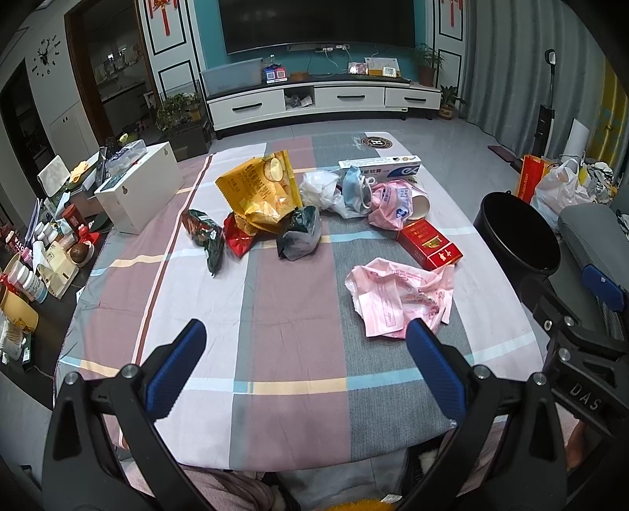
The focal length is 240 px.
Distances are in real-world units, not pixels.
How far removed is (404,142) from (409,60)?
3.551ft

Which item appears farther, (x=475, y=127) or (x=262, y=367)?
(x=475, y=127)

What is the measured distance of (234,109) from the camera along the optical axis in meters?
1.594

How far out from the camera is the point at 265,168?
1.087ft

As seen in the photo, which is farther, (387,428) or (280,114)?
(280,114)

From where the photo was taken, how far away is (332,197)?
0.360 metres

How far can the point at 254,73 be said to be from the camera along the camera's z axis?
4.821ft

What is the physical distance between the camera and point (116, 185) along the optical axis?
0.333 metres

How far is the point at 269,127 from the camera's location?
71.01 inches

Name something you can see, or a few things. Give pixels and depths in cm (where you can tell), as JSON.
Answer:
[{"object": "bottles", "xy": [28, 275]}, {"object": "worktop", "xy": [283, 311], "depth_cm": 28.9}, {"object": "yellow snack bag", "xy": [262, 193], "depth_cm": 33.5}, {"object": "red carton", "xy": [429, 244], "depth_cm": 31.1}]

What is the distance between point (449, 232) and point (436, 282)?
141 mm

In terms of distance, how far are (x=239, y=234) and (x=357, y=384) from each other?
261mm

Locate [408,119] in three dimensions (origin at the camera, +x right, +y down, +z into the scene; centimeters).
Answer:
(95.6, -124.5, 184.8)

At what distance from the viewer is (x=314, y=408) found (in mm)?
209

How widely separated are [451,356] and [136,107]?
392.5 centimetres

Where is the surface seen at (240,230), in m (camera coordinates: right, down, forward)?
(-0.098, -0.034, 0.353)

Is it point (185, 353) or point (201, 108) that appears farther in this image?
point (201, 108)

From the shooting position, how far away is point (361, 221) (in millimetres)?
381
